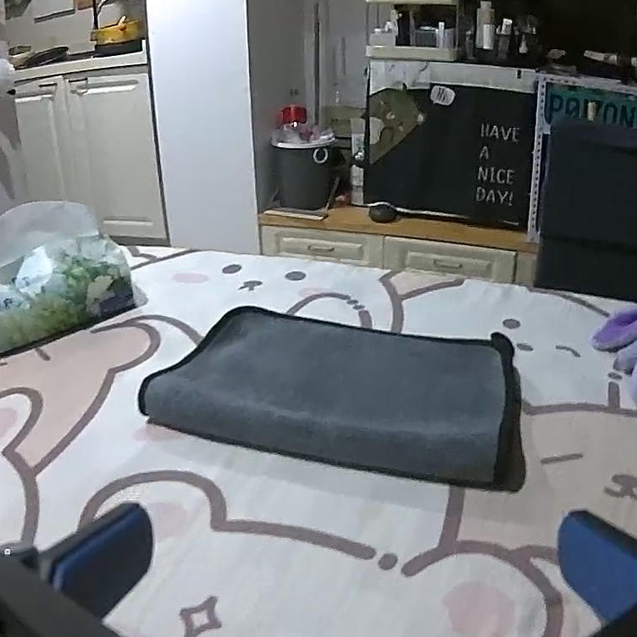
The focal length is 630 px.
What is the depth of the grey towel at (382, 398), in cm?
52.4
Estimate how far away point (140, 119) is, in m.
2.30
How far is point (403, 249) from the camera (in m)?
2.28
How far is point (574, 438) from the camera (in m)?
0.49
